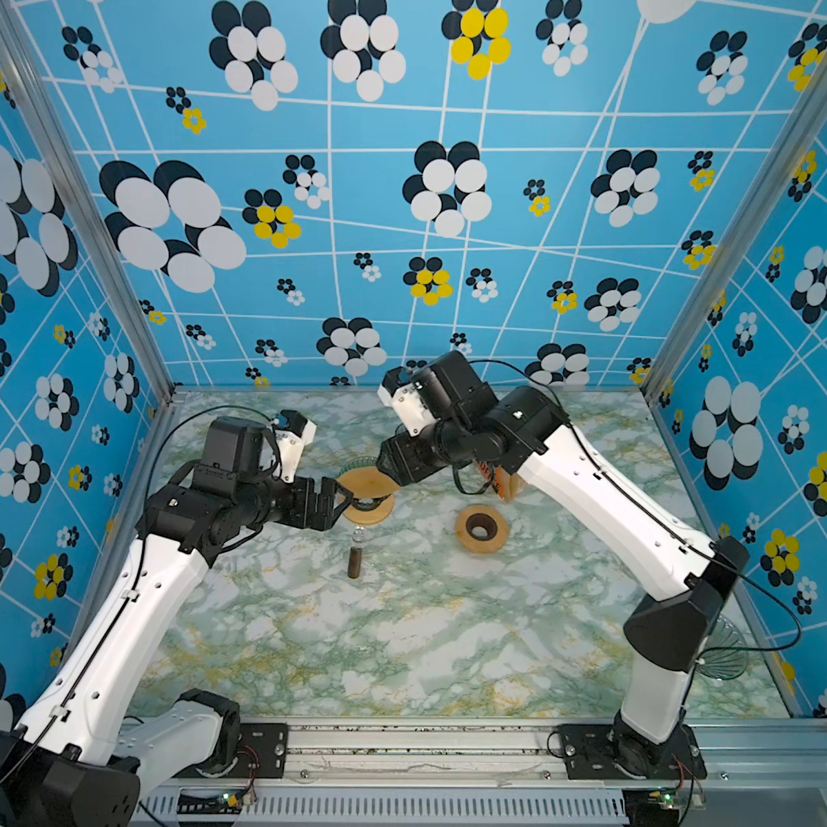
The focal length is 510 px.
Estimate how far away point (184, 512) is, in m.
0.495
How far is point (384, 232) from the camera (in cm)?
97.4
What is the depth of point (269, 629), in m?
0.876
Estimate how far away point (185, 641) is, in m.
0.861
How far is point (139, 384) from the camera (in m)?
1.160
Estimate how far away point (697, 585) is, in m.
0.441
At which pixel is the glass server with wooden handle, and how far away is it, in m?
(355, 553), 0.876 m
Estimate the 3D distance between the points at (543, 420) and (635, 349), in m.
0.811
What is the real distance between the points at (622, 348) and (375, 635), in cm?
85.2
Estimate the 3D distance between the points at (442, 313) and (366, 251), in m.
0.221
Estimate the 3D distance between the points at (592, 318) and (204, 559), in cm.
96.9
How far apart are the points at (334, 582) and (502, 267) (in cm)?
70.0
